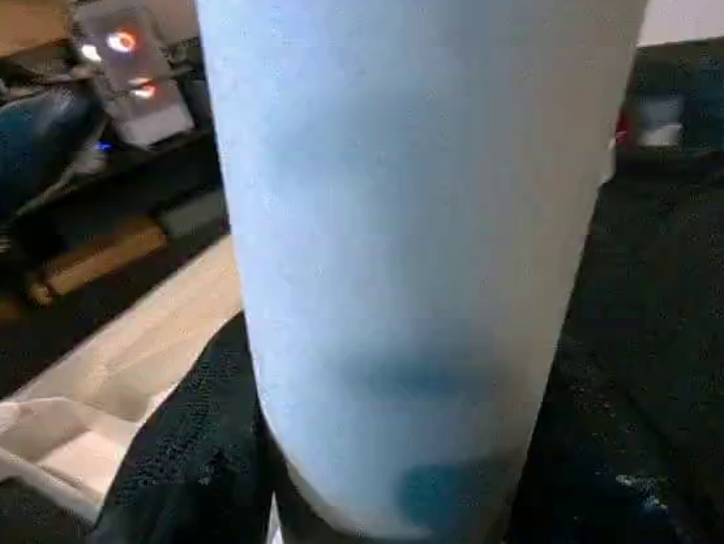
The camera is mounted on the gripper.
The 3D distance between point x=350, y=540 and the leg at pixel x=408, y=225 comes to 4.9cm.
The 3D distance between point x=192, y=438 and point x=184, y=412 comes to 0.5cm.
The distance of point x=441, y=153 from point x=350, y=408 is about 3.2cm.
